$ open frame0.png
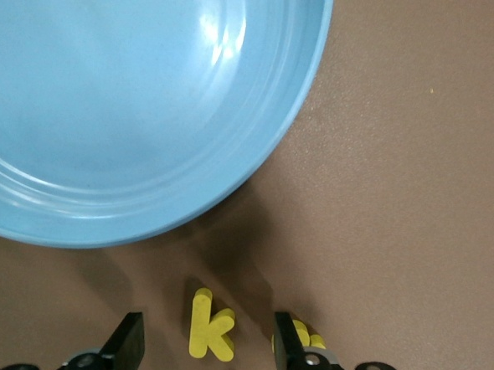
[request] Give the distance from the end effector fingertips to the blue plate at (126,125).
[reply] 10.6 cm
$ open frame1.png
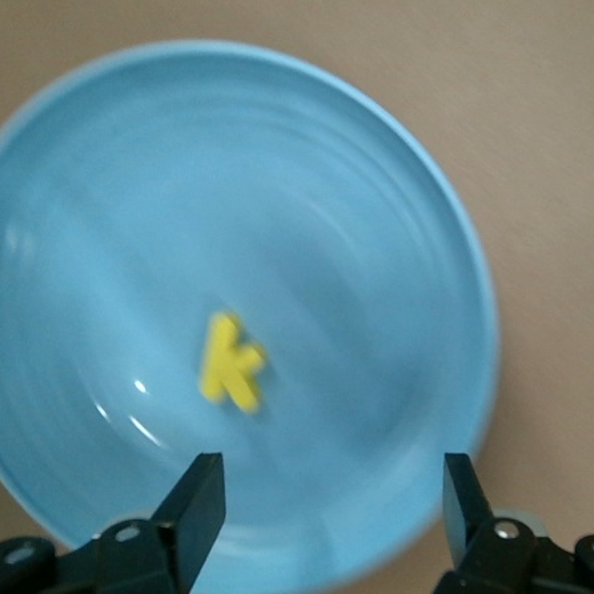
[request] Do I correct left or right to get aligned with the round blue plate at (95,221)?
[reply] Left
